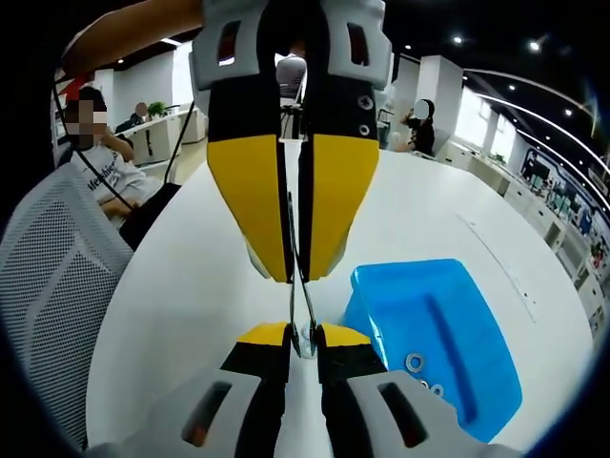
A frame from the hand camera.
1. Which one is less deep in the scene, the spot at (312,242) or the spot at (457,321)?
The spot at (312,242) is nearer the lens.
2. Which sits further from the lens, the spot at (164,91) or the spot at (398,342)?
That's the spot at (164,91).
3. I need to know which is nearer the camera, the spot at (416,75) or the spot at (227,268).
the spot at (227,268)
